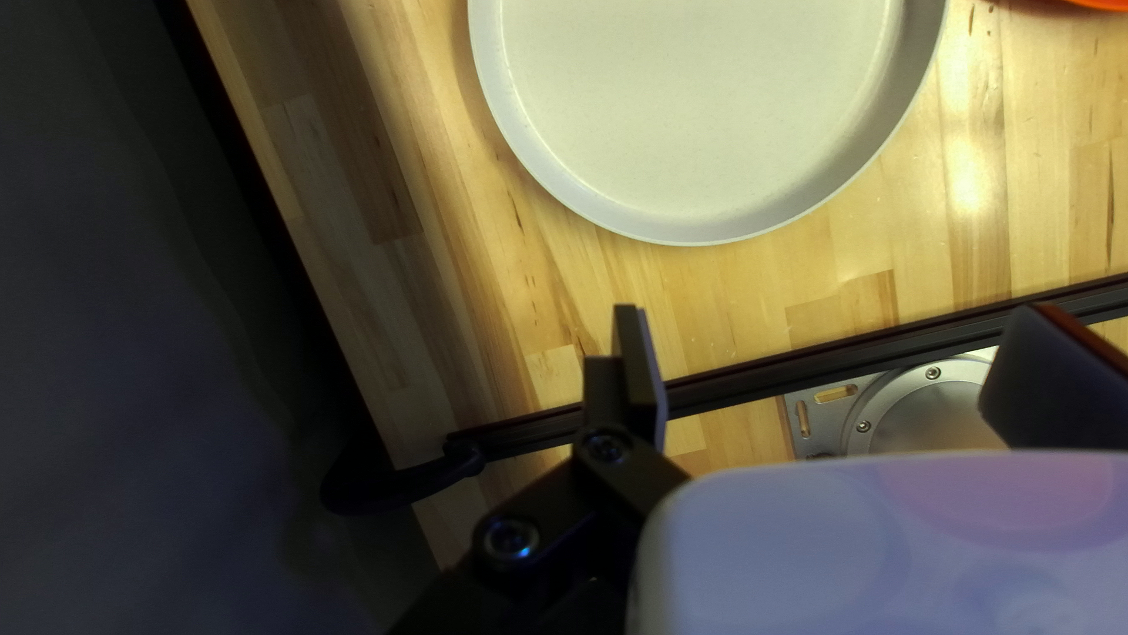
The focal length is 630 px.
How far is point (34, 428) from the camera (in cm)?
31.3
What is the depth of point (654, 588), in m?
0.07
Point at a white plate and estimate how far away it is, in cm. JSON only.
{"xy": [695, 113], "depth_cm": 36.1}
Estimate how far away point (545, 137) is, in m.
0.37
